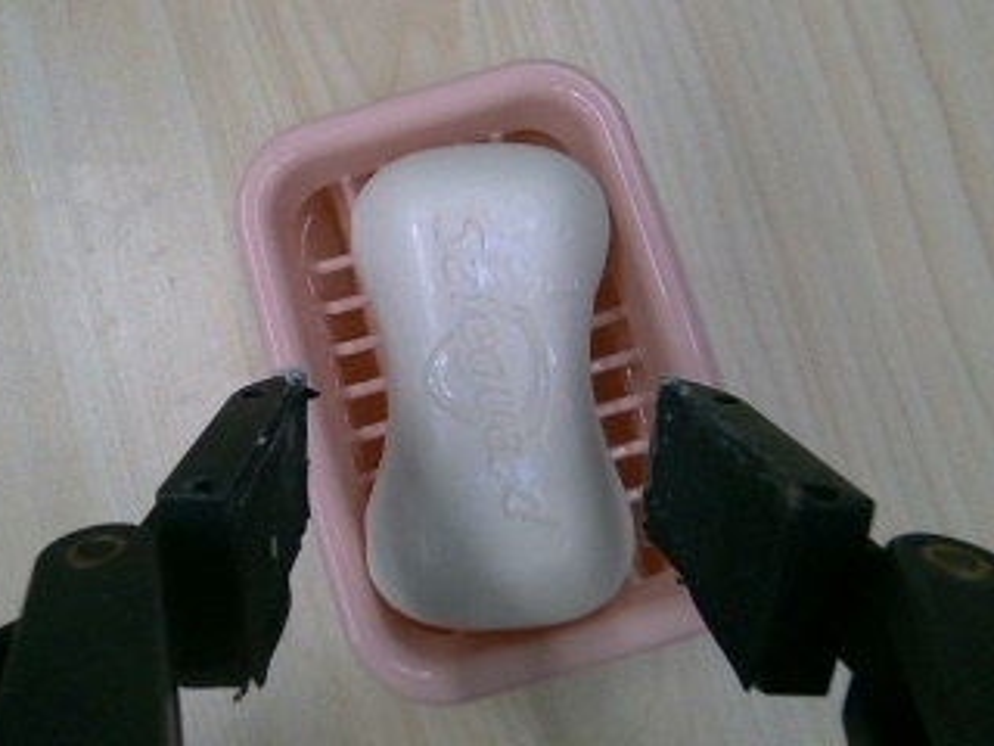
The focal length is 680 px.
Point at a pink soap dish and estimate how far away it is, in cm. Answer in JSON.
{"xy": [284, 200], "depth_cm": 14.1}
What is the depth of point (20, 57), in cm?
18.0
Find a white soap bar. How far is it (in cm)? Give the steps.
Position in the image: (498, 386)
Edges: (481, 144), (503, 628)
Span in pixels = √((503 - 481)² + (628 - 144)²) = 484 px
Real span ≈ 9.1 cm
Depth = focal length · real span / span in pixels = 680 · 9.1 / 484 = 12.8 cm
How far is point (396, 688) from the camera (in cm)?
13.1
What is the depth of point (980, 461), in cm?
16.1
